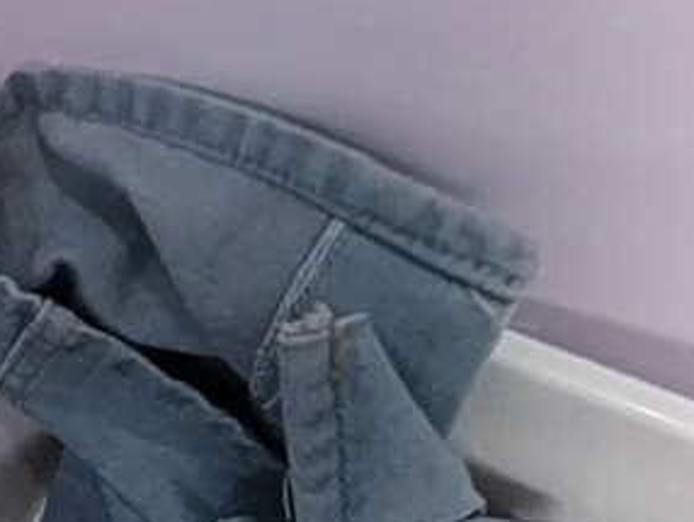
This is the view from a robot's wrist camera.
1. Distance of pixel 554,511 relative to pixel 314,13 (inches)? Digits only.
6.4
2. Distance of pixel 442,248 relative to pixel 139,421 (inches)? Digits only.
4.3
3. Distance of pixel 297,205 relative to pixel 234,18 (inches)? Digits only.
2.0
